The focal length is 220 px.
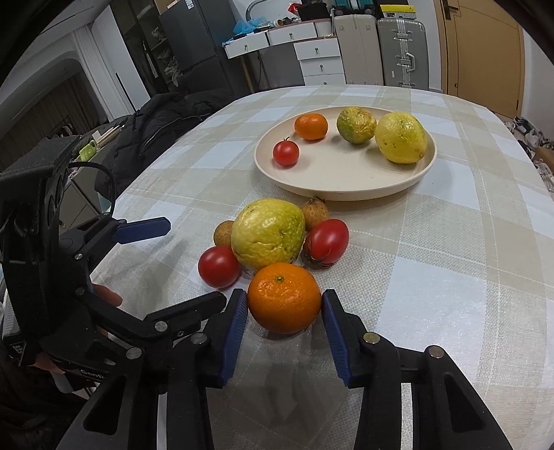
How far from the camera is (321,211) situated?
16.1cm

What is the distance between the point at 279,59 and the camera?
1.763 m

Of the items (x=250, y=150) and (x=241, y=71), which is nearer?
(x=250, y=150)

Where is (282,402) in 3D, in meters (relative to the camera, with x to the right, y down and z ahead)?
(0.002, 0.101, 0.097)

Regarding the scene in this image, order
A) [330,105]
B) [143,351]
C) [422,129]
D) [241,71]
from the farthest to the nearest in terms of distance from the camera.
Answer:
[241,71] > [330,105] > [422,129] > [143,351]

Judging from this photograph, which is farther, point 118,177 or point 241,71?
point 241,71

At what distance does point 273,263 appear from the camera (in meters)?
0.127

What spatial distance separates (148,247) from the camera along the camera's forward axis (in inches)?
8.97

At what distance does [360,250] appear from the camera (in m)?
0.154

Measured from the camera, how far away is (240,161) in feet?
0.955

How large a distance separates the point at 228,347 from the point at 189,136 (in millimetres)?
502

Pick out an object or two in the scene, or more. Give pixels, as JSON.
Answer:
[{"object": "plate", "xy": [346, 187]}]

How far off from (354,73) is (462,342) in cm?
189.0

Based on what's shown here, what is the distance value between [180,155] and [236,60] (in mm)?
2020

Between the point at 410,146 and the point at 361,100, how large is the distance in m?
0.258

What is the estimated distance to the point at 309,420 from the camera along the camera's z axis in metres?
0.086

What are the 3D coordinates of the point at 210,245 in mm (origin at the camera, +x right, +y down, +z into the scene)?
(-61, 18, 198)

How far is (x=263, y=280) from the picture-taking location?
0.113m
